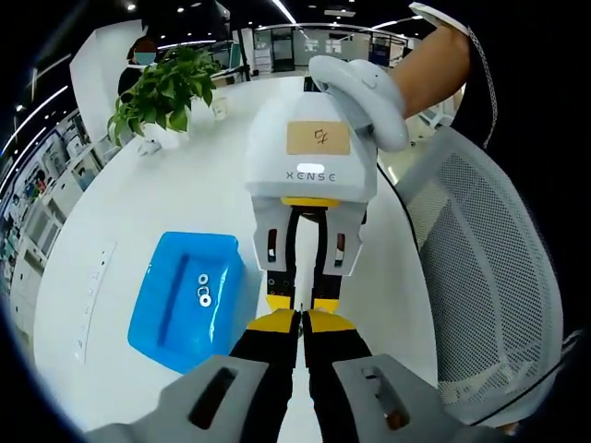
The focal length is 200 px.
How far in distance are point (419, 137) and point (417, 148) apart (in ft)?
0.861

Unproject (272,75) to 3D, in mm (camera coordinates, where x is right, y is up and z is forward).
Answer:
(-718, 4025, 4185)

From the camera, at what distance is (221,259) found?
0.249 meters

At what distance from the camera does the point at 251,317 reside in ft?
0.682

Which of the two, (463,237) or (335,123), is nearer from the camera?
(335,123)

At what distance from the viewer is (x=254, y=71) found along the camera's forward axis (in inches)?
175.84

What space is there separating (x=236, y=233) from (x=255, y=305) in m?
0.116

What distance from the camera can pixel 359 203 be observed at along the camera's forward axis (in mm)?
134

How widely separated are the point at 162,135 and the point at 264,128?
65.1 centimetres

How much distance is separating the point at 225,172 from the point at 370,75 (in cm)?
38.8

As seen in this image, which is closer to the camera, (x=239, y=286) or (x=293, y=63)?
(x=239, y=286)

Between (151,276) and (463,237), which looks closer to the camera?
(151,276)

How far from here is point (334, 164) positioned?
2.79 inches

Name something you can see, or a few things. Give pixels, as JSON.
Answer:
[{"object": "mesh office chair", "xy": [490, 277]}]

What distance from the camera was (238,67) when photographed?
120.1 centimetres

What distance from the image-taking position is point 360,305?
21.1 cm

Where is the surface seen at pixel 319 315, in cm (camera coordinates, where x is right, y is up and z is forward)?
(1.2, -5.4, 10.5)

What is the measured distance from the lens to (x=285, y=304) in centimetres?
15.2
